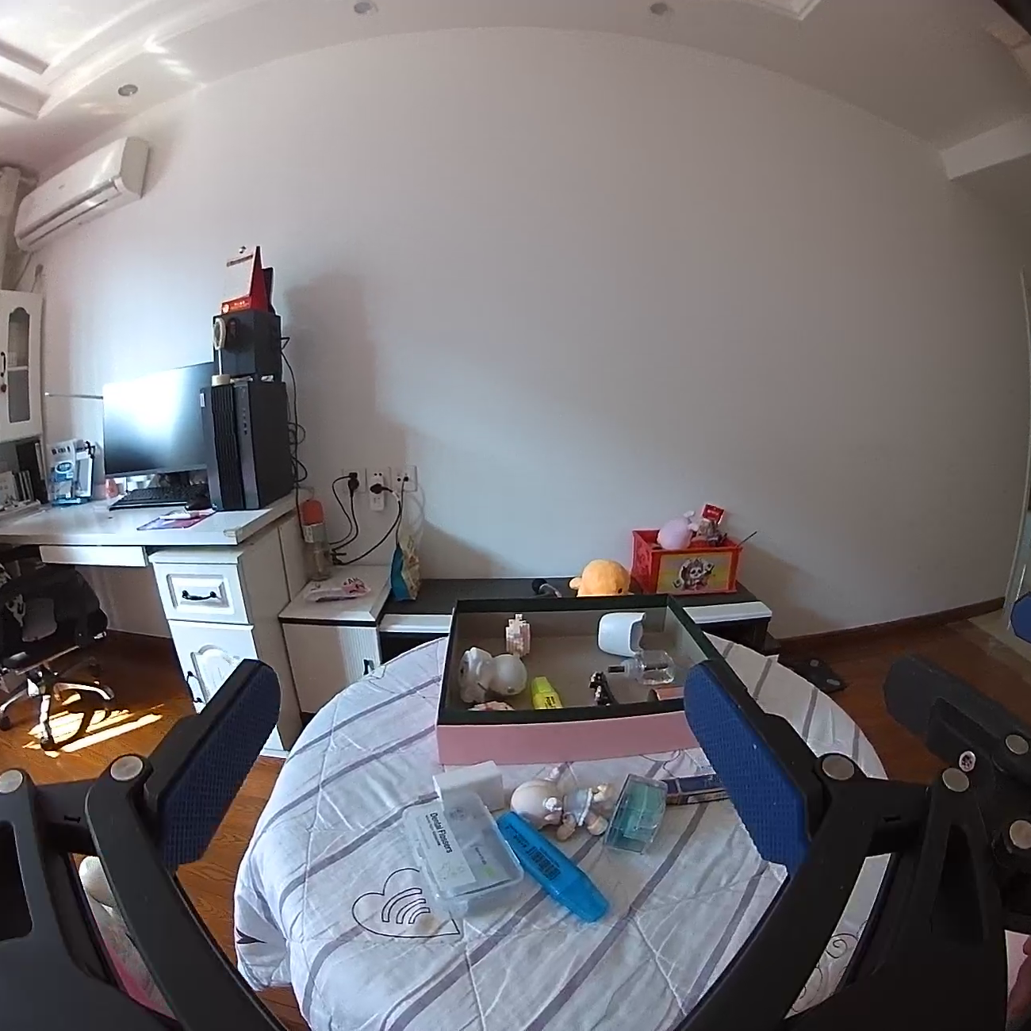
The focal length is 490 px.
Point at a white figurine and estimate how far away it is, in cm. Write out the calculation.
Pixel: (487, 674)
Edges: (458, 675), (526, 675)
Size in the image = 526 - 458 = 68 px
Real size ~ 6.9 cm
Depth = focal length * real size / size in the image = 490 * 6.9 / 68 = 49.7 cm
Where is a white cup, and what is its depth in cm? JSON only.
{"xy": [618, 628], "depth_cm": 55.3}
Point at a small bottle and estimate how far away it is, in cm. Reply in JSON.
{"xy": [311, 510], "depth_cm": 153.3}
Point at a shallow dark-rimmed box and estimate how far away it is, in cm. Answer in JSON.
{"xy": [641, 725], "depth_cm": 38.4}
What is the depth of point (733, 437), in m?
1.56
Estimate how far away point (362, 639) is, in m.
1.33
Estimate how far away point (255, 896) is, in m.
0.27
